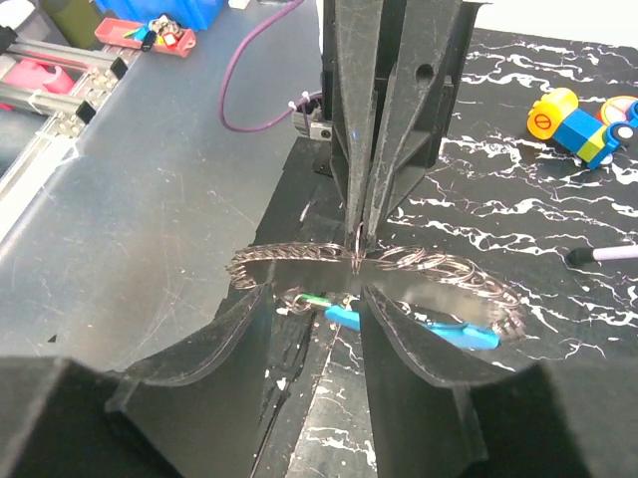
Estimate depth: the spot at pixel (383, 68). 7 inches
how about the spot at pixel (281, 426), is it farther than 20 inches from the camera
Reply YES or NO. NO
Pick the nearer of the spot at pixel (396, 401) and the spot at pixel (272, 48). the spot at pixel (396, 401)
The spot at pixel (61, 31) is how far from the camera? 72 inches
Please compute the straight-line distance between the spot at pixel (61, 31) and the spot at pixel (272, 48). 68 inches
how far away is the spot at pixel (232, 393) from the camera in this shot 3 inches
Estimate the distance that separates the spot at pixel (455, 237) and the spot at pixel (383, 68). 14 inches
